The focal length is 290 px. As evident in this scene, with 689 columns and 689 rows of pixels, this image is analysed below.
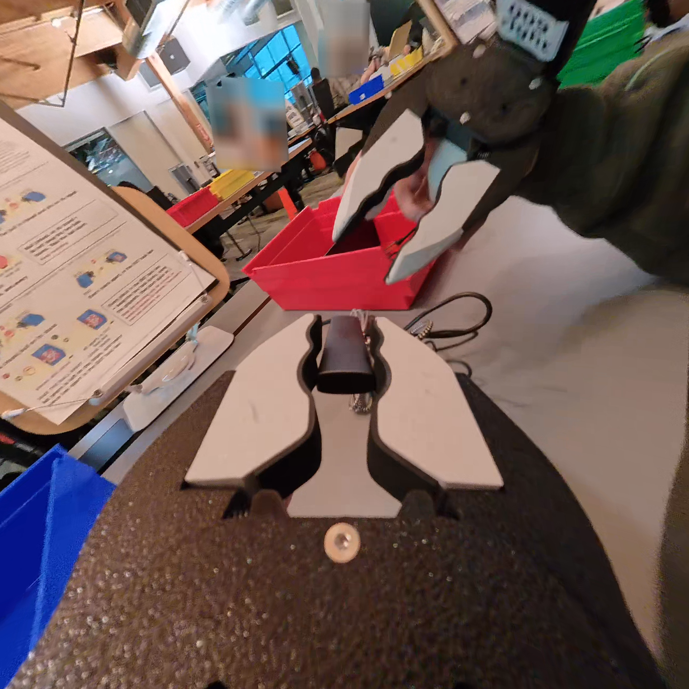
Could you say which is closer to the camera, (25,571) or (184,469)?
(184,469)

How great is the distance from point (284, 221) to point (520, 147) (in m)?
4.208

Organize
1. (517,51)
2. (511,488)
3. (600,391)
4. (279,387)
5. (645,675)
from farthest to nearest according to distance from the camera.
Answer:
(600,391) → (517,51) → (279,387) → (511,488) → (645,675)

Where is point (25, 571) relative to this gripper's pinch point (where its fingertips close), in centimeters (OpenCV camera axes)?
(-37.1, 27.5, 19.3)

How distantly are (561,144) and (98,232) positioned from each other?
0.571 meters

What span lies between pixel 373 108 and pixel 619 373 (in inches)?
143.76

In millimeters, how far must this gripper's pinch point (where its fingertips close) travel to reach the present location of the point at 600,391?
212

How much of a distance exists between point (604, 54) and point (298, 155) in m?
2.022

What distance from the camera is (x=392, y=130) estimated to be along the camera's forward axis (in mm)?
189

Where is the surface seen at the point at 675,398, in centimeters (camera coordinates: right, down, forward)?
(22.3, 3.6, 19.5)

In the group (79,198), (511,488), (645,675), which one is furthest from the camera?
(79,198)

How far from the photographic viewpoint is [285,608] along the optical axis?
0.042 metres

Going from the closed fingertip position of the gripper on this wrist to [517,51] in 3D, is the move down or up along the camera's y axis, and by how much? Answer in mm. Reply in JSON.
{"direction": "up", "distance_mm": 163}

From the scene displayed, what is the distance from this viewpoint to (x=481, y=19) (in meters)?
0.871

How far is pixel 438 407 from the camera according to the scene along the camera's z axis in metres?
0.080

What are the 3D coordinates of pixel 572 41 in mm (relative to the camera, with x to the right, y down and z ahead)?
(124, -165, 157)

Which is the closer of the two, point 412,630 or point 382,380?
point 412,630

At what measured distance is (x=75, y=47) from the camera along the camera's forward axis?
161.56 inches

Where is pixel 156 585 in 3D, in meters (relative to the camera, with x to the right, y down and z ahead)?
(-0.029, 0.037, 0.044)

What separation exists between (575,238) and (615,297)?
11.3cm

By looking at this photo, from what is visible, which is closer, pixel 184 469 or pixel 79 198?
pixel 184 469

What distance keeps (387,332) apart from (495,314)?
0.252m

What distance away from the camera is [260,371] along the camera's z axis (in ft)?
0.303

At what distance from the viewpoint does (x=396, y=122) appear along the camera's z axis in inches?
7.42

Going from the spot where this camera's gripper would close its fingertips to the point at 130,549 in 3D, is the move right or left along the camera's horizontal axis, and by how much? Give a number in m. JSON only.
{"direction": "left", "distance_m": 0.038}

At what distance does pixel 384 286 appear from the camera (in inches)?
14.23

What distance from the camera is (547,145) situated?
210 mm
